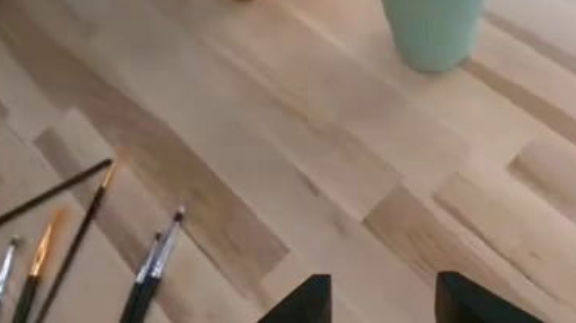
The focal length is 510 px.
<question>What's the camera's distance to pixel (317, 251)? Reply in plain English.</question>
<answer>From where the picture was taken, pixel (317, 251) is about 33.0 cm away.</answer>
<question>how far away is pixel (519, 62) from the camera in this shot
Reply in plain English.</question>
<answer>In this image, the depth of pixel (519, 62) is roughly 35.5 cm.</answer>
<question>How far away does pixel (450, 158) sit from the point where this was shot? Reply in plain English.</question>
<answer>Seen from the camera, pixel (450, 158) lies at a depth of 33.6 cm.</answer>
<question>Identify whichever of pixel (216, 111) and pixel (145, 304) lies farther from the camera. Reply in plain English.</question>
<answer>Ranking pixel (216, 111) and pixel (145, 304) by depth, the farther comes out as pixel (216, 111).</answer>
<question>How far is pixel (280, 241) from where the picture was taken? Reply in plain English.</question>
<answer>Seen from the camera, pixel (280, 241) lies at a depth of 34.1 cm.</answer>
